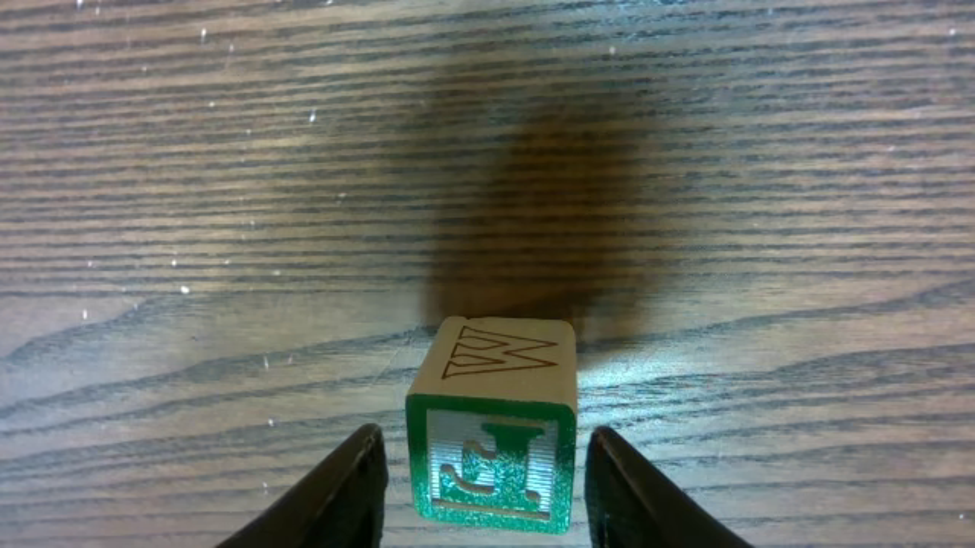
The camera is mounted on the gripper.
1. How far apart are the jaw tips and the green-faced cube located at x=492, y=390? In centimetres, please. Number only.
1.8
